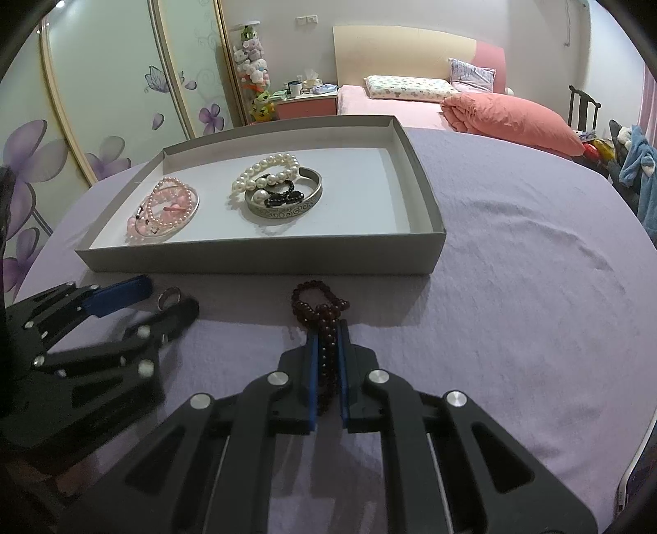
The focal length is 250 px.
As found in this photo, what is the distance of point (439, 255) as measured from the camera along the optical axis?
0.132 meters

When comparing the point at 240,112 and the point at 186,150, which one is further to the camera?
the point at 240,112

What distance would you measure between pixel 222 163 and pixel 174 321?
0.751 feet

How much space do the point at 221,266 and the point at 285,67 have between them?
218.5cm

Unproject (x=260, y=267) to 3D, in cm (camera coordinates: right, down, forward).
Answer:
(-4.1, 0.0, 15.0)

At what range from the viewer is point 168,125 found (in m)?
1.052

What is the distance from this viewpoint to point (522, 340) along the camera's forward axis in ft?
0.364

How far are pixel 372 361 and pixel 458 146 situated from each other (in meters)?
0.301

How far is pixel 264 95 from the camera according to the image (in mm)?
1625

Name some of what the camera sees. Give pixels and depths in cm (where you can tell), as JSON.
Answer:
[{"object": "lilac cloth", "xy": [513, 255], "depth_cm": 15.0}, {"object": "flower-painted wardrobe", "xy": [103, 107]}, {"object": "dark red bead strand", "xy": [325, 329]}]

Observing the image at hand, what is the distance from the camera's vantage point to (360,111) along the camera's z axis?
3.961ft

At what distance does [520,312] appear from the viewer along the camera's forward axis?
0.122 metres

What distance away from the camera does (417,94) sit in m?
1.302

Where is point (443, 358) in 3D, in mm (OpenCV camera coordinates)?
(59, 47, 114)

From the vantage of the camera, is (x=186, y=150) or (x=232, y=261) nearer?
(x=232, y=261)

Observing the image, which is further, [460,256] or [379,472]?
[460,256]

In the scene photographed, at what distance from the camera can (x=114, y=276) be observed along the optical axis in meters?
0.174

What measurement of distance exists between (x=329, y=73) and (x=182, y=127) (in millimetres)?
1230
